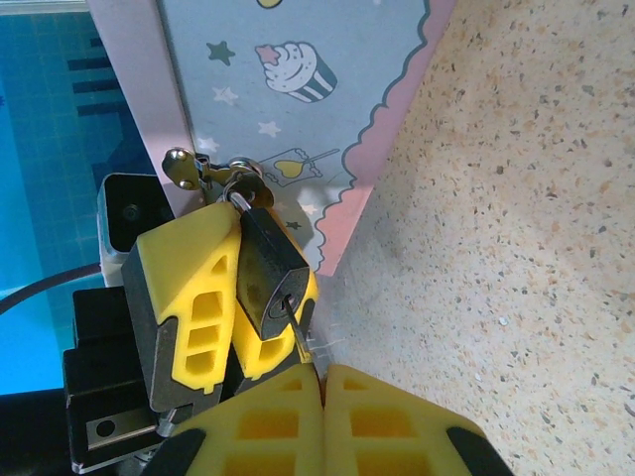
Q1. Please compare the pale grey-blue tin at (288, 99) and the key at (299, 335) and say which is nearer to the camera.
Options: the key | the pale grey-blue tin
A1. the pale grey-blue tin

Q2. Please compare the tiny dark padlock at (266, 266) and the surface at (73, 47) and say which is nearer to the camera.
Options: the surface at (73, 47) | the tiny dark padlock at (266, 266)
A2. the tiny dark padlock at (266, 266)

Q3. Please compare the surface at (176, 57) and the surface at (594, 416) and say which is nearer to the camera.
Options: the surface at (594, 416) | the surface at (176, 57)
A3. the surface at (176, 57)

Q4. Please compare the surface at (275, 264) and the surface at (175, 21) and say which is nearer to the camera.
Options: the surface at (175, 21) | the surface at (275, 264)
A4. the surface at (175, 21)

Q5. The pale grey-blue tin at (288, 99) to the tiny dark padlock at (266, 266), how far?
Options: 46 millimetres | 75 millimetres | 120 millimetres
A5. 46 millimetres

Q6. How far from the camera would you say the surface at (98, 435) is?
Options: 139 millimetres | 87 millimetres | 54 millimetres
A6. 139 millimetres

